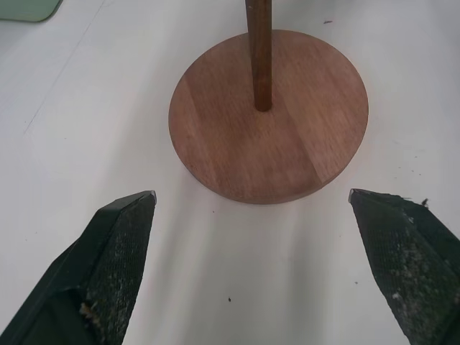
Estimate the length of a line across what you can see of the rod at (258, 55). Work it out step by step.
True size ≈ 1.1 cm
Endpoints: (250, 56), (270, 55)
Apparent size = √((270 − 250)² + (56 − 55)²) = 20 px
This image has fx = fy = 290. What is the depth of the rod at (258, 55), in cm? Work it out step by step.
Distance = focal length × true size ÷ apparent size = 290 × 1.1 ÷ 20 = 15.9 cm
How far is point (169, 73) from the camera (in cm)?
24.0
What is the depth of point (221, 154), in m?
0.19
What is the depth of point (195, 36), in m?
0.25
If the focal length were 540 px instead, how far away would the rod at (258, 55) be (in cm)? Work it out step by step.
Distance = focal length × true size ÷ apparent size = 540 × 1.1 ÷ 20 = 29.7 cm
